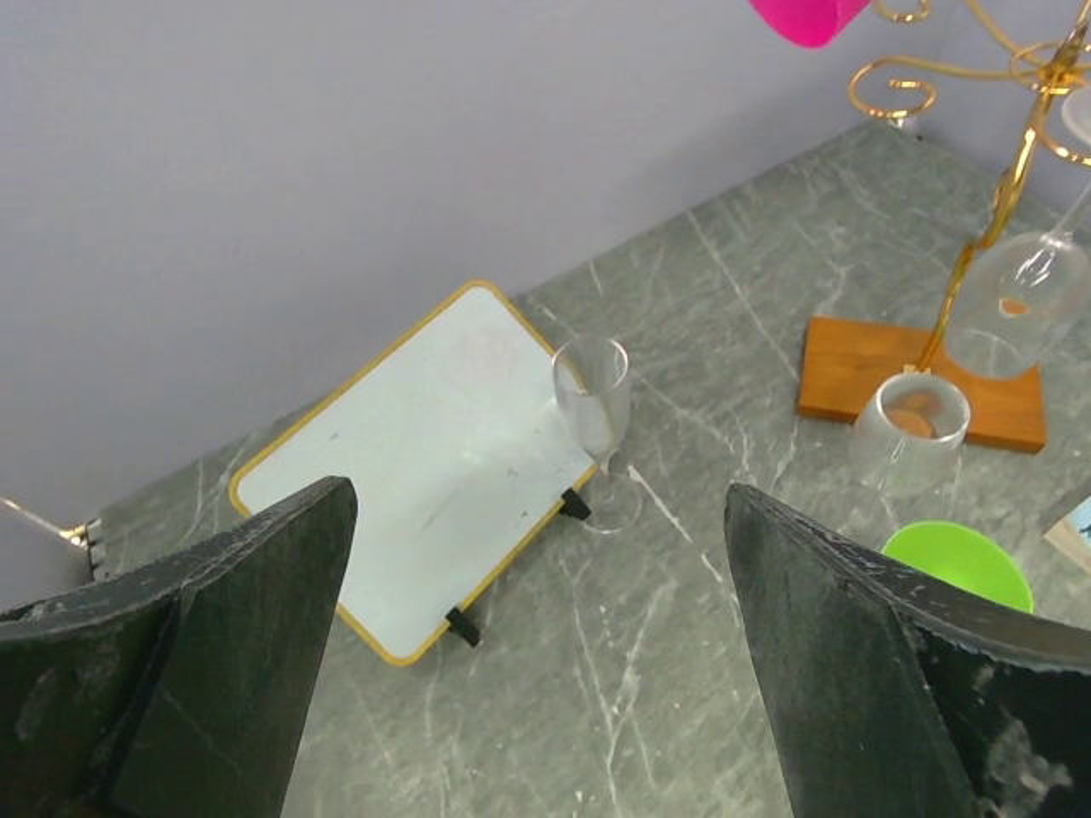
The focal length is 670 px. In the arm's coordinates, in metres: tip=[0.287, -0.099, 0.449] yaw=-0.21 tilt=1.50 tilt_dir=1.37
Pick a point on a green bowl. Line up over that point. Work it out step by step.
Green bowl: at (948, 553)
Going straight down, the gripper lands at: (635, 780)
Gap right in the image ≈ 0.215 m
Gap up in the image ≈ 0.109 m
Image right, in the arm's axes = (cos(yaw), sin(yaw)) = (cos(-0.21), sin(-0.21)) = (0.978, -0.208)
Image up, in the arm's axes = (-sin(yaw), cos(yaw)) = (0.208, 0.978)
Move = gap right * image right + gap up * image up = 0.215 * (0.978, -0.208) + 0.109 * (0.208, 0.978) = (0.233, 0.062) m
New position = tip + move = (0.287, -0.099) + (0.233, 0.062) = (0.520, -0.037) m
Length of the move = sqrt(0.233^2 + 0.062^2) = 0.241 m
Lined up already (within 0.02 m)? 0.241 >= 0.02, so no
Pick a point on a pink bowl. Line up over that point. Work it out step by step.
Pink bowl: at (808, 24)
Going straight down, the gripper lands at: (635, 780)
Gap right in the image ≈ 0.130 m
Gap up in the image ≈ 0.301 m
Image right, in the arm's axes = (cos(yaw), sin(yaw)) = (cos(-0.21), sin(-0.21)) = (0.978, -0.208)
Image up, in the arm's axes = (-sin(yaw), cos(yaw)) = (0.208, 0.978)
Move = gap right * image right + gap up * image up = 0.130 * (0.978, -0.208) + 0.301 * (0.208, 0.978) = (0.190, 0.267) m
New position = tip + move = (0.287, -0.099) + (0.190, 0.267) = (0.477, 0.168) m
Length of the move = sqrt(0.190^2 + 0.267^2) = 0.328 m
Lined up already (within 0.02 m)? 0.328 >= 0.02, so no
